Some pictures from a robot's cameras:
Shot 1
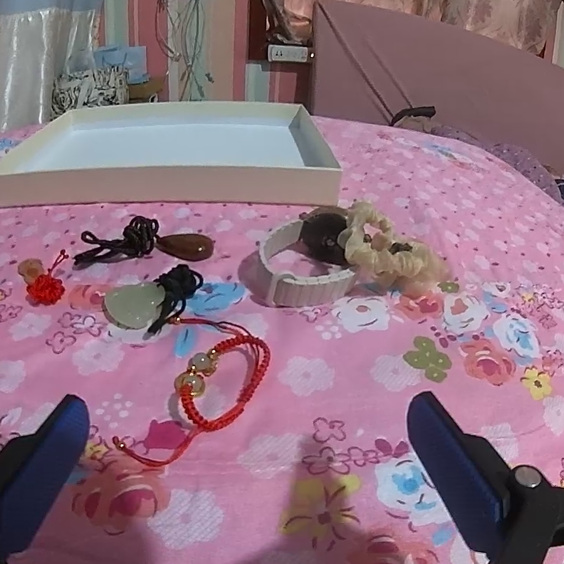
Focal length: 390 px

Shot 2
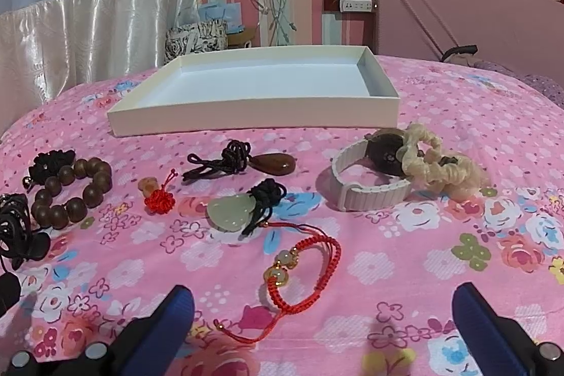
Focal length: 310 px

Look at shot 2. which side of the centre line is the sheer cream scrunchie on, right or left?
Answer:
right
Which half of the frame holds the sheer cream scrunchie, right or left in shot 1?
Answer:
right
